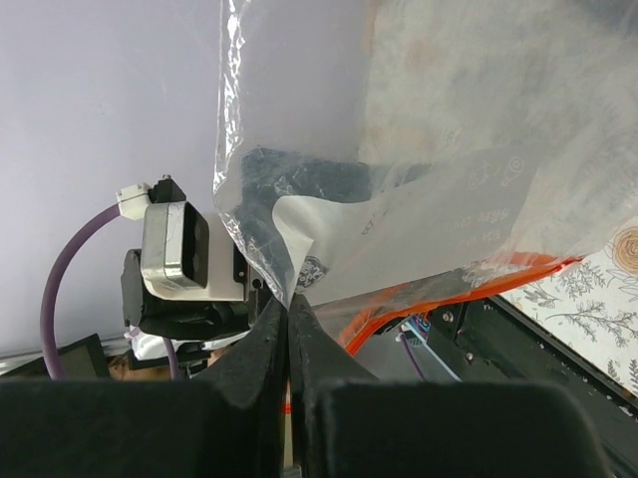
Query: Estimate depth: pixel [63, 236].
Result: I'd say 0.710 m.
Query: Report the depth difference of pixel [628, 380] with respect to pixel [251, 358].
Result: It's 0.293 m deeper.
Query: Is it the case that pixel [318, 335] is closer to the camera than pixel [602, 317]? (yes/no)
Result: Yes
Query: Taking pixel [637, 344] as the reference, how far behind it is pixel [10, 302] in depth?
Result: Close to 0.360 m.
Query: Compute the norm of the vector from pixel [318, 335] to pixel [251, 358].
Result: About 0.019 m, straight-line.
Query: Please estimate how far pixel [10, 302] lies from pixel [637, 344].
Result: 0.888 m or so.
